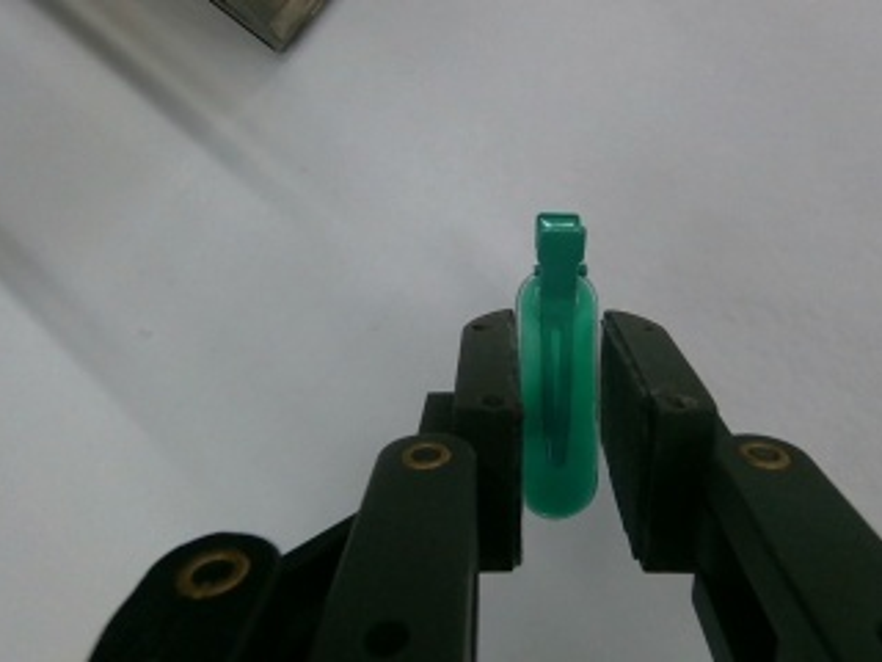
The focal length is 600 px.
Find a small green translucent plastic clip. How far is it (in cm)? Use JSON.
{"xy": [555, 299], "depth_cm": 9.6}
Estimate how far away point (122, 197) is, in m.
0.173
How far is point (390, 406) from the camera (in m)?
0.155
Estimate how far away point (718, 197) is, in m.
0.148
